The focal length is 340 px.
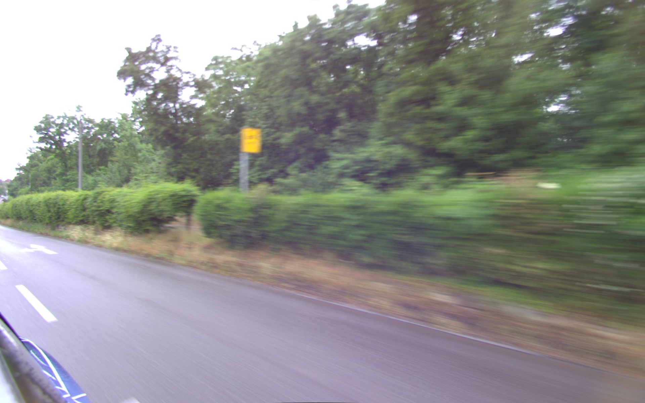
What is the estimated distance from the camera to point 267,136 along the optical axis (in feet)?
61.6

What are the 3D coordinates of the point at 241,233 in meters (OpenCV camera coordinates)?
(-1.82, 0.78, 8.02)

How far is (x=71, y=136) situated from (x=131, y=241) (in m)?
46.0

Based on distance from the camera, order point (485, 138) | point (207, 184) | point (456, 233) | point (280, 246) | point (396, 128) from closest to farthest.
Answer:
point (456, 233) < point (280, 246) < point (485, 138) < point (396, 128) < point (207, 184)

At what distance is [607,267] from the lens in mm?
3649

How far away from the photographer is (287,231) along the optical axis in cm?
729

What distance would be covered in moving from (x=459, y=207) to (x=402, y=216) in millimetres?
921

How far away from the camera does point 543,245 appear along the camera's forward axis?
4183mm

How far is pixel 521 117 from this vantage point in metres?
9.33

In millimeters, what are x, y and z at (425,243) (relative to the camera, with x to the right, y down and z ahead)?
(1607, 626, 5010)

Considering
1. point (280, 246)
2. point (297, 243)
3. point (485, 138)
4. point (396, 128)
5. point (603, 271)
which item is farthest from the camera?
point (396, 128)

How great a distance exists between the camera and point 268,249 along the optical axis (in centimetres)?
784

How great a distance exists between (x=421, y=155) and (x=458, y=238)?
7.46 metres

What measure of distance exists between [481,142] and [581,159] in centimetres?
253

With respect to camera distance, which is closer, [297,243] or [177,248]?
[297,243]

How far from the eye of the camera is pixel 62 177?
4993 cm

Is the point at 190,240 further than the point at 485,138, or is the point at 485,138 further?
the point at 190,240

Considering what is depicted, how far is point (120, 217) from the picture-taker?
13400 millimetres

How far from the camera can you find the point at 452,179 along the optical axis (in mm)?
10775

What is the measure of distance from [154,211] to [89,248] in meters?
5.56

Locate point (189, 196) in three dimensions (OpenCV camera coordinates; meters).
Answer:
(-3.86, -0.10, 10.08)

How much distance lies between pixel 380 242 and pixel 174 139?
60.0 feet

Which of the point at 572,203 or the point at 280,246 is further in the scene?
the point at 280,246
